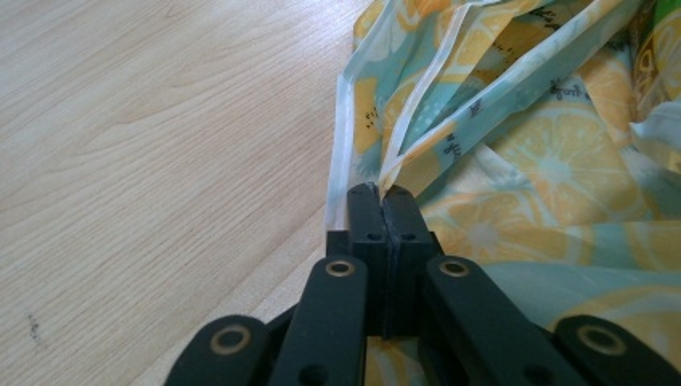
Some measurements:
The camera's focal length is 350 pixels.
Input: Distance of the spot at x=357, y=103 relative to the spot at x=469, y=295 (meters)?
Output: 0.088 meters
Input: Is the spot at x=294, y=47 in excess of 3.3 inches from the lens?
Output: yes
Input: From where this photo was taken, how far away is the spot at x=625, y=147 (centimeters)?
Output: 12.1 centimeters
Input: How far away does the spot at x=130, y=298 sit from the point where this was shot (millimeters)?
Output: 123 millimeters
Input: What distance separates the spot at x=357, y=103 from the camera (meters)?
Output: 0.132 meters
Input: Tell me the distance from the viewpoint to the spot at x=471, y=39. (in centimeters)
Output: 12.5 centimeters
